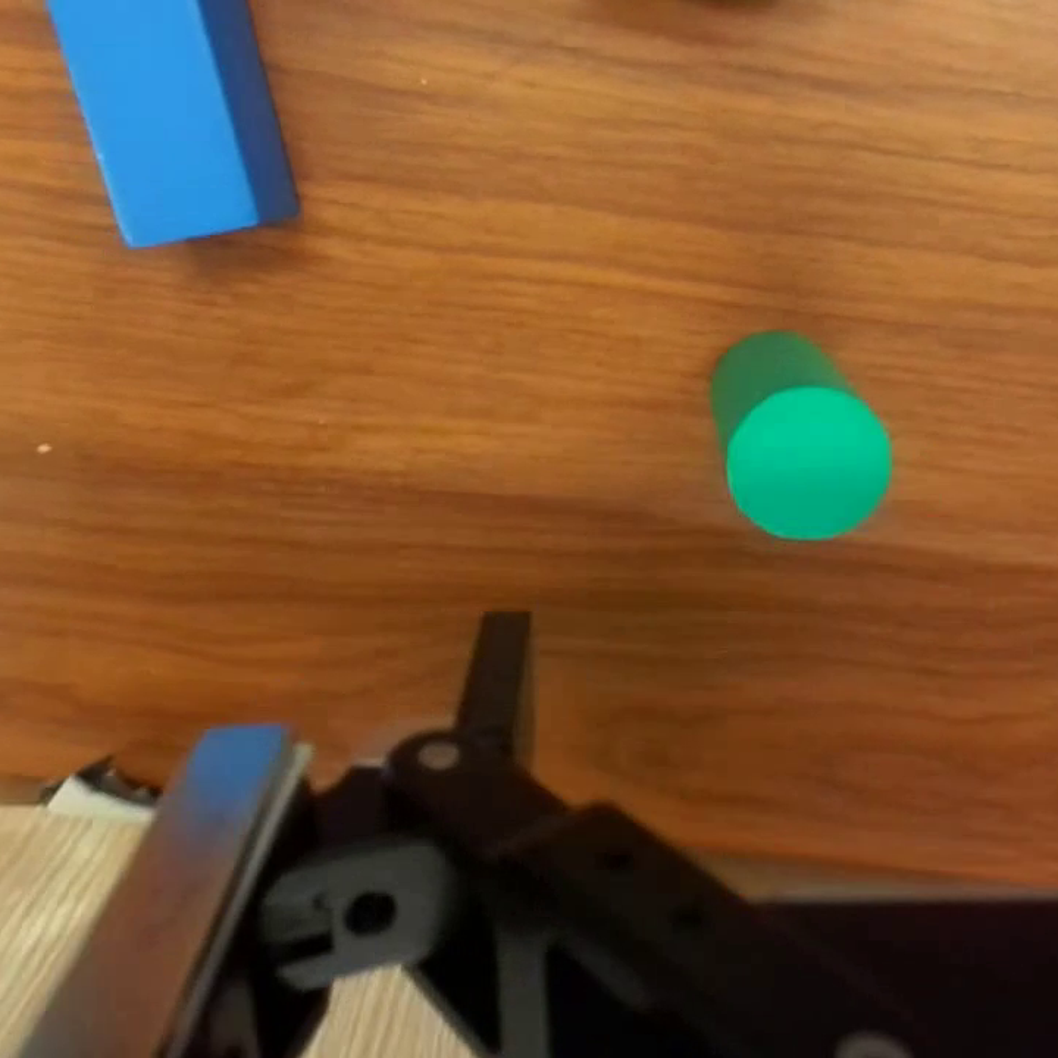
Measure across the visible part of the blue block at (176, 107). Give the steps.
Real size ≈ 3.7 cm
Opposite edges: (89, 131), (268, 84)
Apparent size = √((268 - 89)² + (131 - 84)²) = 185 px
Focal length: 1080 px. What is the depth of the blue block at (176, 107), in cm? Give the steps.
Depth = focal length × real size / apparent size = 1080 × 3.7 / 185 = 21.6 cm
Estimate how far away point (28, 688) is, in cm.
28.3
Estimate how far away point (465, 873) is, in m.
0.101
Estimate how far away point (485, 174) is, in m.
0.235
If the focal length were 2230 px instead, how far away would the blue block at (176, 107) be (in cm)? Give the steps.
Depth = focal length × real size / apparent size = 2230 × 3.7 / 185 = 44.6 cm
